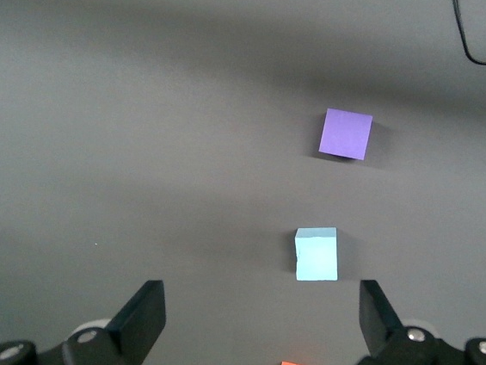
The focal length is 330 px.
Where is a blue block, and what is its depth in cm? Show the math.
Location: (316, 254)
Edges: (296, 254), (337, 254)
Apparent span = 337 - 296 = 41 px
Actual span ~ 5.7 cm
Distance from the camera = focal length * actual span / apparent span = 330 * 5.7 / 41 = 45.9 cm
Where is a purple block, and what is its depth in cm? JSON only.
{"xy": [347, 133], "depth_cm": 45.3}
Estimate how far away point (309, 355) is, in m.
0.55
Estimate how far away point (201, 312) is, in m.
0.57
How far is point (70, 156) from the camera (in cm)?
57.6
